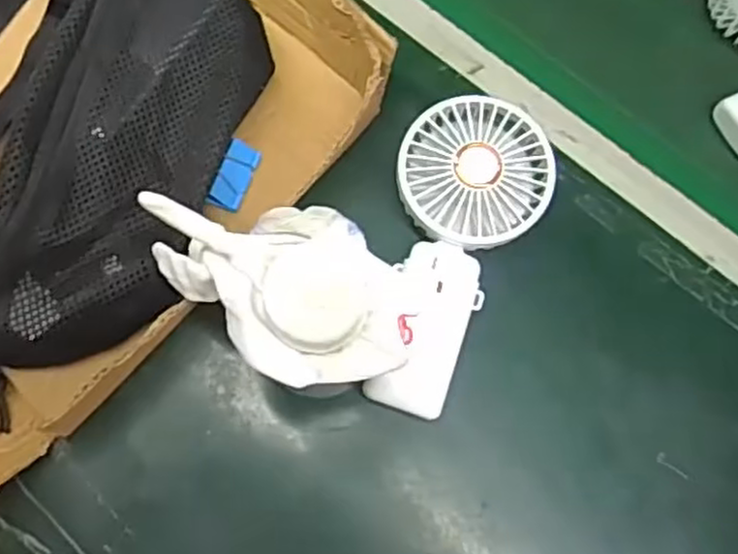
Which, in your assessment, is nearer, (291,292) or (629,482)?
(291,292)

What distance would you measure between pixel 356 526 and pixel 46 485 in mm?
172

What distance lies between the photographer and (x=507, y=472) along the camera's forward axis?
429 mm

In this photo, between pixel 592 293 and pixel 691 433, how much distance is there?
0.306ft

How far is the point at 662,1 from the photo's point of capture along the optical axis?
1.710ft

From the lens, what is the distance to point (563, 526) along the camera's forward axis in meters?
0.43

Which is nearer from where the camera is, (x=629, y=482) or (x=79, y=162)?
(x=79, y=162)

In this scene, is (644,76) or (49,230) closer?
(49,230)

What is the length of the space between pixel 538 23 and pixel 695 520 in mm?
337

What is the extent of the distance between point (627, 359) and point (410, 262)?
13.9 centimetres

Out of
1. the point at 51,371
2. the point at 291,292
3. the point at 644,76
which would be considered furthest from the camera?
the point at 644,76

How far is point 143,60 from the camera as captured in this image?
406 mm

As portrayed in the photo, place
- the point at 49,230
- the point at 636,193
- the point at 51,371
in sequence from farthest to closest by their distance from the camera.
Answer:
1. the point at 636,193
2. the point at 51,371
3. the point at 49,230

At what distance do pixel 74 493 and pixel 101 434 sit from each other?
0.108 feet

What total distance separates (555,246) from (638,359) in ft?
0.26

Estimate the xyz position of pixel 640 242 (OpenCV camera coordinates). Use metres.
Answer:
(0.164, -0.024, 0.457)

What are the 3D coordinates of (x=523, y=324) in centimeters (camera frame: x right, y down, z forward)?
(8.9, 2.6, 43.9)

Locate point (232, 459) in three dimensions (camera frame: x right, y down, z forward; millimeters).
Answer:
(-78, 100, 418)

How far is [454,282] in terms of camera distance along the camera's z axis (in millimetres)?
417

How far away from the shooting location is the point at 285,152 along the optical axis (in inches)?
17.84

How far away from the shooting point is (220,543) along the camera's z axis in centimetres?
40.7

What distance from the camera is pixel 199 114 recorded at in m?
0.41

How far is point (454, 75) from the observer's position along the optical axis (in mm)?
474
